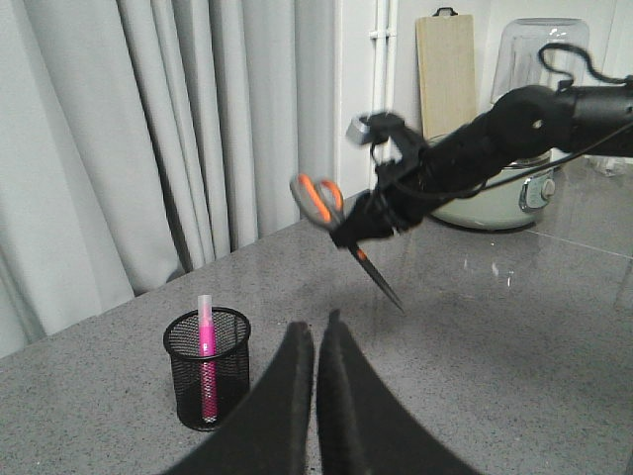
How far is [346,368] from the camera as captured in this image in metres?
0.089

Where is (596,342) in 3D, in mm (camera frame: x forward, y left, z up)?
(635, -361, -161)

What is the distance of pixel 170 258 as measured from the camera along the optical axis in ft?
2.678

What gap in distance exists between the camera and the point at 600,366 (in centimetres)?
59.4

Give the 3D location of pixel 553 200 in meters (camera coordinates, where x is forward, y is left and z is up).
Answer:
(1.066, -0.512, 0.038)

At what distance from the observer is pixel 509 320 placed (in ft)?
2.238

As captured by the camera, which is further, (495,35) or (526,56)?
(495,35)

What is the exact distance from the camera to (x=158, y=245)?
0.789m

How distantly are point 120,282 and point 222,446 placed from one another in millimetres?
708

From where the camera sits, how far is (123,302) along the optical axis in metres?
0.725

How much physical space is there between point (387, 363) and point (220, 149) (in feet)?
1.458

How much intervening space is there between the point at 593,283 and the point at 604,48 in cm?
79.3

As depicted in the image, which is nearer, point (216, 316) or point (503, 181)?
point (503, 181)

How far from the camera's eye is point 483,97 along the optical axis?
4.681 feet

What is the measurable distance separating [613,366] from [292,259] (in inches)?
19.01

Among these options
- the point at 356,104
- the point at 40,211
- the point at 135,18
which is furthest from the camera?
the point at 356,104

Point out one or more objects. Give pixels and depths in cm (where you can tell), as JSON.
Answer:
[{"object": "scissors", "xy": [318, 200], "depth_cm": 53.6}, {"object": "pale appliance", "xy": [504, 187]}, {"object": "bin", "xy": [206, 372], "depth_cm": 48.8}, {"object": "wooden board", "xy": [444, 65], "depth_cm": 123.6}]

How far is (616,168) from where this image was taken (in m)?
1.224
